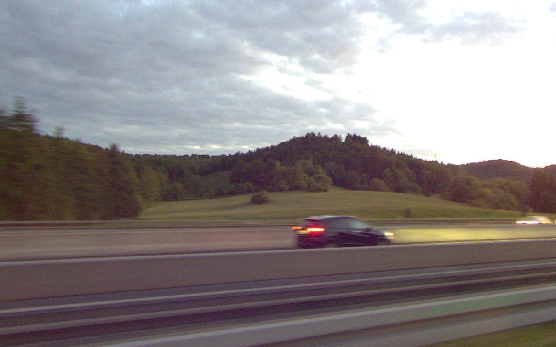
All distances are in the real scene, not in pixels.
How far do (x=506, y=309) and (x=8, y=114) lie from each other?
248ft

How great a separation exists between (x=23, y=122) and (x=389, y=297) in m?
73.1

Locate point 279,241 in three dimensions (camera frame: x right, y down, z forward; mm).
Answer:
(87, 2321, 15905)

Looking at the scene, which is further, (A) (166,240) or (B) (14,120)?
(B) (14,120)

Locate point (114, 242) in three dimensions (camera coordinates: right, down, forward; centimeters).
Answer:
(-622, 256, 1733)

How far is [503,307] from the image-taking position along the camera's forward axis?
149 inches

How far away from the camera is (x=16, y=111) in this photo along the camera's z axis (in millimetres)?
68173

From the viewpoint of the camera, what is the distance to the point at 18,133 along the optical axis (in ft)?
218

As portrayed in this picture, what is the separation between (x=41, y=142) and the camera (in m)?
72.4

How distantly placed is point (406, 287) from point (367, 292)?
2.87 feet

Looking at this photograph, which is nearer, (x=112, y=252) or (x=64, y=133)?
(x=112, y=252)

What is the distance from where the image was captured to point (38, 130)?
7192cm

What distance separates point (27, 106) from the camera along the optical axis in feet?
224

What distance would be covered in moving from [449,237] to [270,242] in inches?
572

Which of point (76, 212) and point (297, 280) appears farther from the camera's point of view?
point (76, 212)

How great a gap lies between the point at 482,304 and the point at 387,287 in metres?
3.34

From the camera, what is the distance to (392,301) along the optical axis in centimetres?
664

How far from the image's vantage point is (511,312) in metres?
3.95

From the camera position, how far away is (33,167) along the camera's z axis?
68.6m

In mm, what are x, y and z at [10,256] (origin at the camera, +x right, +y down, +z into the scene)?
(-9084, 2725, 15554)

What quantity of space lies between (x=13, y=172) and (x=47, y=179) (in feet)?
21.6

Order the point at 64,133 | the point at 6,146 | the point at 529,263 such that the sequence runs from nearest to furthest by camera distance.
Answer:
the point at 529,263, the point at 6,146, the point at 64,133

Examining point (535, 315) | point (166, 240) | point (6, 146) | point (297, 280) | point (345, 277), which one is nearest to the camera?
point (297, 280)
